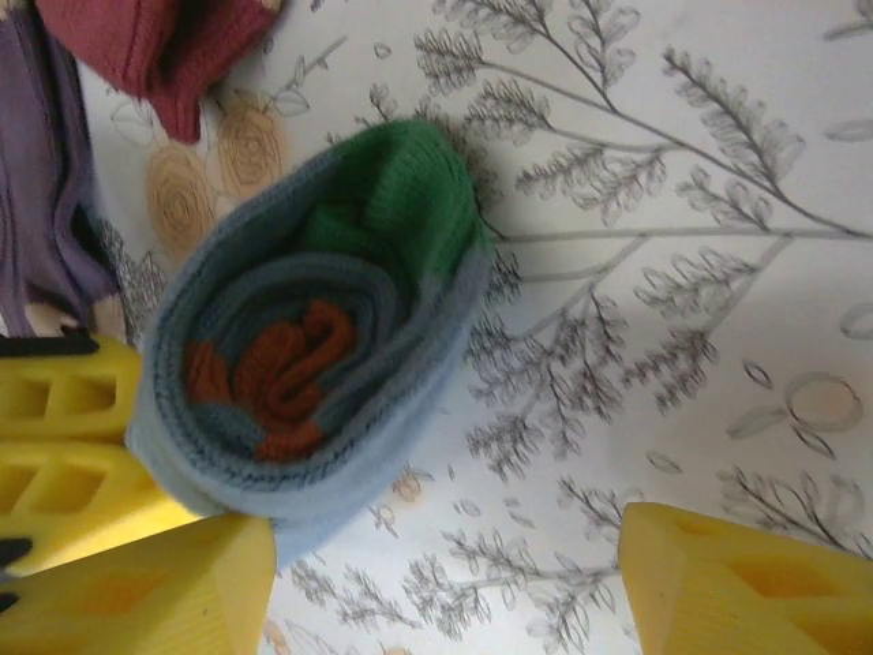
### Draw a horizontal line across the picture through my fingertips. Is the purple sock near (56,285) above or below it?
above

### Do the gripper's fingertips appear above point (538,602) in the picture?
yes

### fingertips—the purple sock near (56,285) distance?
approx. 20.5 cm

